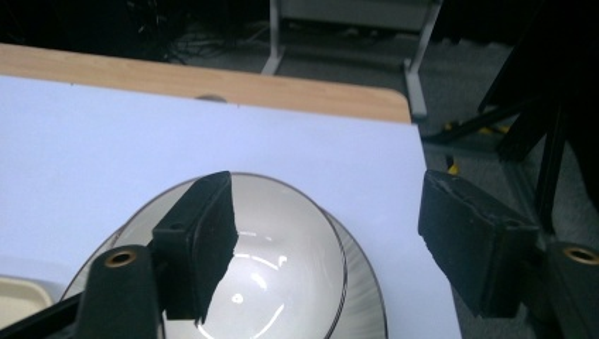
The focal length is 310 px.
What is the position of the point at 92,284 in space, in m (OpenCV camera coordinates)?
(-0.037, 0.021, 0.054)

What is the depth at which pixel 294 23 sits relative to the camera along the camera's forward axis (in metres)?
1.894

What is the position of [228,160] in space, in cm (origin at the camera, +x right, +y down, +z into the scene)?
(-6.7, -0.9, 29.0)

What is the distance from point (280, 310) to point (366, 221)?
0.101 meters

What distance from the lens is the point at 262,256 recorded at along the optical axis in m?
0.214

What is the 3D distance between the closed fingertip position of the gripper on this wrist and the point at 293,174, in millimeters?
171

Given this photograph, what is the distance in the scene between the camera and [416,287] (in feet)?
0.720

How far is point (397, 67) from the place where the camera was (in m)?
1.735

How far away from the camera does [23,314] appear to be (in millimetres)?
189

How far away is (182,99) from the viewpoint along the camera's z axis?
34.8 centimetres

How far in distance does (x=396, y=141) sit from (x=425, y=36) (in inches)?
55.86

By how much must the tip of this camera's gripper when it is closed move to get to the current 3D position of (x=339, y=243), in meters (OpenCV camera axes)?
(0.012, 0.032, 0.046)

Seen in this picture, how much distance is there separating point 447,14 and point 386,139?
1630mm

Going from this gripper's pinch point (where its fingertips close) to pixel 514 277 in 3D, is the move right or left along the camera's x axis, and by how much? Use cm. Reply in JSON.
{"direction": "right", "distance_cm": 3.9}

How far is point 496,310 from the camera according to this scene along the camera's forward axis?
71mm

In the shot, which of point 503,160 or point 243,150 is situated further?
point 503,160

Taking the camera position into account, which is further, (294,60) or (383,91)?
(294,60)

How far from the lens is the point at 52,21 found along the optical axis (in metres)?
1.244

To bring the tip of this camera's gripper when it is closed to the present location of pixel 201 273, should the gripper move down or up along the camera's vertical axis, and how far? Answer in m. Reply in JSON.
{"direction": "down", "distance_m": 0.017}

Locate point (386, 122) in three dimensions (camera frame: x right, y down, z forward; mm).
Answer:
(97, -52, 340)

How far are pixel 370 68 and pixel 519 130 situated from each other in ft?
2.641

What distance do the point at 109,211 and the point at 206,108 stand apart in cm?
14.8

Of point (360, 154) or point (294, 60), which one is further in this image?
point (294, 60)

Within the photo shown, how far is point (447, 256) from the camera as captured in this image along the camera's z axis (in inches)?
3.34

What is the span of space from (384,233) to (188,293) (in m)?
0.203

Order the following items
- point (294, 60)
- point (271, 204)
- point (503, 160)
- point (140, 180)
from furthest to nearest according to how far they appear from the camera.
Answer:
point (294, 60), point (503, 160), point (140, 180), point (271, 204)

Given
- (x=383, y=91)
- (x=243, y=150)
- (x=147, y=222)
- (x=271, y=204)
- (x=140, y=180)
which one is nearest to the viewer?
(x=147, y=222)
